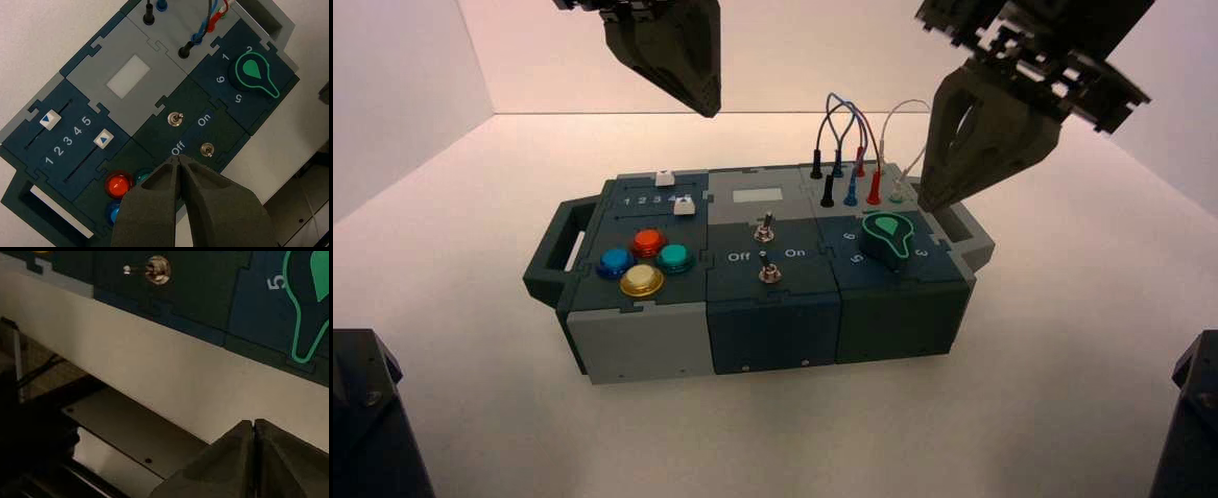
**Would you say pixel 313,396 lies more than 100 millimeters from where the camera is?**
Yes.

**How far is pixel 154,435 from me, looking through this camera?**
About 584 millimeters.

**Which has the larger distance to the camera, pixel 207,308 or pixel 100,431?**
Pixel 100,431.

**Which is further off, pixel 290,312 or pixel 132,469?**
Pixel 132,469.

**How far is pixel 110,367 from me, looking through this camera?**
About 405 millimeters.

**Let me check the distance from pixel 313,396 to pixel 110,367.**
About 203 millimeters.

